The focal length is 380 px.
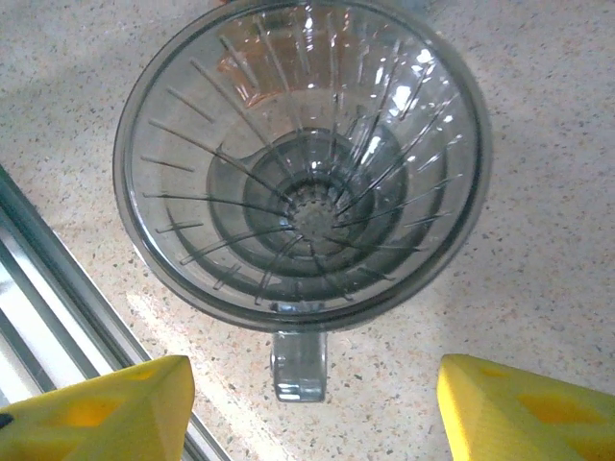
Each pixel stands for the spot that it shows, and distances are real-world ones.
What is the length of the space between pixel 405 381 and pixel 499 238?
0.386 feet

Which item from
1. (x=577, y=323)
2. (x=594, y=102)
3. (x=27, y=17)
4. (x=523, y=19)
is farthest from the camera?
(x=27, y=17)

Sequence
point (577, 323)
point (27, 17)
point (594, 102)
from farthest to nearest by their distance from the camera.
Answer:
point (27, 17), point (594, 102), point (577, 323)

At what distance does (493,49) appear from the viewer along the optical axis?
0.971ft

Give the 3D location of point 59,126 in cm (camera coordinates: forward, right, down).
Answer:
(32.0, -21.5, -9.3)

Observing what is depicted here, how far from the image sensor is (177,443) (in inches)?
3.32

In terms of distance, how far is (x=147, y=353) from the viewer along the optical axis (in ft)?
0.871

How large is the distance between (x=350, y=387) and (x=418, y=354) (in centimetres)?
5.0

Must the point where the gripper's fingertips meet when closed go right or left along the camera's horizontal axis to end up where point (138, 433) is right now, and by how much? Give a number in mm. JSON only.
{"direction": "left", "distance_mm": 32}

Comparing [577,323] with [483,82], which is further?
[483,82]

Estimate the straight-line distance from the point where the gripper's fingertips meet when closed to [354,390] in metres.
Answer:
0.170

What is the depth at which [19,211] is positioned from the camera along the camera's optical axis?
0.999 ft

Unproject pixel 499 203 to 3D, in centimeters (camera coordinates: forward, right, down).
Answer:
(26.7, 13.6, -2.2)

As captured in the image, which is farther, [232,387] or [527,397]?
[232,387]

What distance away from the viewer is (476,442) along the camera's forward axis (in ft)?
0.241

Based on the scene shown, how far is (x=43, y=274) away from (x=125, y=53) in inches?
7.93

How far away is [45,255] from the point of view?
0.961 feet

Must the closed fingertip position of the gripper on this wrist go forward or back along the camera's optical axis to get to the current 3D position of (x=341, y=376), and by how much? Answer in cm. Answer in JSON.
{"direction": "forward", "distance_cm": 15.6}

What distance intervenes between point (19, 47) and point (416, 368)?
17.27 inches

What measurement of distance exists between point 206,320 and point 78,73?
0.252m

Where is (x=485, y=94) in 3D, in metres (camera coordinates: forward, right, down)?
(0.288, 0.137, -0.108)

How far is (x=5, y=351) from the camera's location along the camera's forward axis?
277 millimetres

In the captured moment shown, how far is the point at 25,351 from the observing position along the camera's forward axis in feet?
0.905

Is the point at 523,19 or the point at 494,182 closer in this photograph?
the point at 494,182

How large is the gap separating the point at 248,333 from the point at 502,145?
0.754ft

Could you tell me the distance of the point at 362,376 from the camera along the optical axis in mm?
248

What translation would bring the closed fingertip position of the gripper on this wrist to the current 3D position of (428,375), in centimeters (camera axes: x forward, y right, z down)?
(15.1, 7.6, 5.7)
